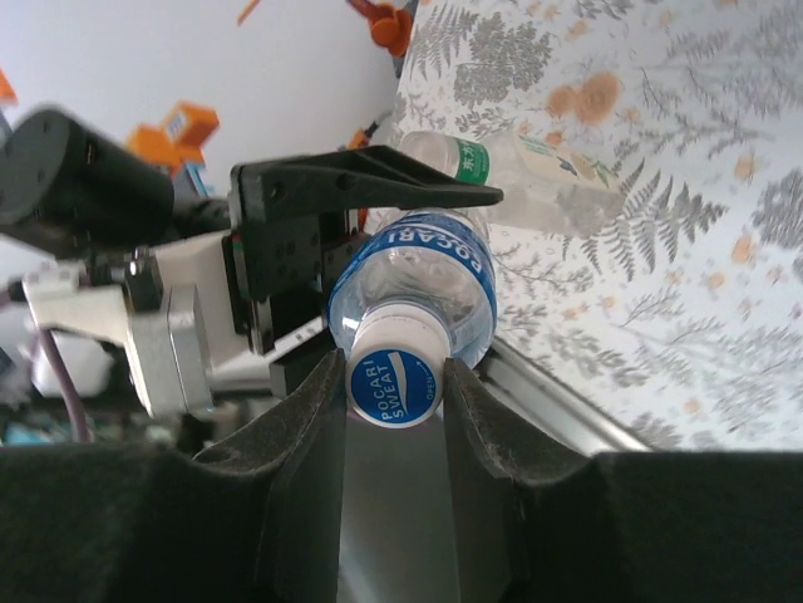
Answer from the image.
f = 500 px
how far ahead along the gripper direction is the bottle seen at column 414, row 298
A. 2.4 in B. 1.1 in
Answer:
B.
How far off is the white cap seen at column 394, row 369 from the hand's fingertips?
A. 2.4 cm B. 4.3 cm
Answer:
A.
